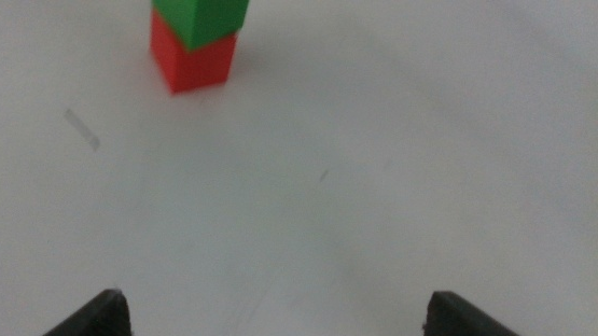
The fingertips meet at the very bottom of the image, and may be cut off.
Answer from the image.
Sideways and up-down adjustment to point the claw at the red cube?
(A) 5 centimeters to the left and 4 centimeters down
(B) 5 centimeters to the right and 4 centimeters down
(C) 5 centimeters to the right and 4 centimeters up
(D) 5 centimeters to the left and 4 centimeters up
D
How far forward, along the gripper's axis, is the red cube from the tips of the jaws?
(A) 29 centimeters
(B) 15 centimeters
(C) 8 centimeters
A
